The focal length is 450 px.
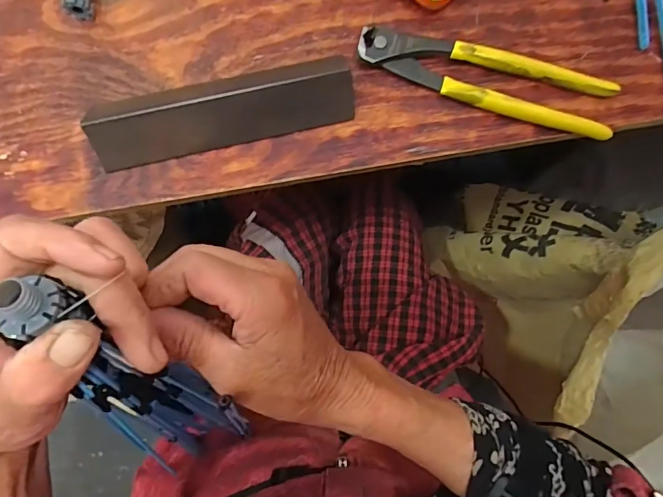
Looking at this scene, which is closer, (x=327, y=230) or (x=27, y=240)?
(x=27, y=240)

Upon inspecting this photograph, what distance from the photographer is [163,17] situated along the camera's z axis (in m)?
0.366

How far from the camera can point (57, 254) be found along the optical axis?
179 mm

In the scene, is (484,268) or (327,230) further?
(484,268)

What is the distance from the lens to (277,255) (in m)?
0.535

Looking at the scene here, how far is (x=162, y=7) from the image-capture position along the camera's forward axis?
14.44 inches

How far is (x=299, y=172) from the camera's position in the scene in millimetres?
346

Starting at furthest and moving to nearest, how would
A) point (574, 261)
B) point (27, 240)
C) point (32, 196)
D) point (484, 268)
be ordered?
point (484, 268) > point (574, 261) > point (32, 196) > point (27, 240)

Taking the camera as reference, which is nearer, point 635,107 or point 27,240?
point 27,240

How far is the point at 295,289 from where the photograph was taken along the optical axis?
0.240 meters

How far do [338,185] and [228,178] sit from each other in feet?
1.139

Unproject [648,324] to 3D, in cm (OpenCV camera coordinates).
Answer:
(45.3, 10.9, 62.7)

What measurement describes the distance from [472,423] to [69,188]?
0.327 m

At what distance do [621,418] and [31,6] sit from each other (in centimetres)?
77.1

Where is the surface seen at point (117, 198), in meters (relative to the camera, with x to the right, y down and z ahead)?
(-0.158, -0.038, 0.344)

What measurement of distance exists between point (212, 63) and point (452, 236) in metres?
0.521

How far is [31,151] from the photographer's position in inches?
13.74

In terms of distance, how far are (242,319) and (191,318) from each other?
0.031m

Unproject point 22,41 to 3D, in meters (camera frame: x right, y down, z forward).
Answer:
(-0.240, -0.161, 0.363)

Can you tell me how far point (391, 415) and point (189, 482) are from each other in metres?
0.257

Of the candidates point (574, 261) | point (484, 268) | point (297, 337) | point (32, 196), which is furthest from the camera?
point (484, 268)

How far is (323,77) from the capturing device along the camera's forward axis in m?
0.333

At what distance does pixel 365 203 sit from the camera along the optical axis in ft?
1.957
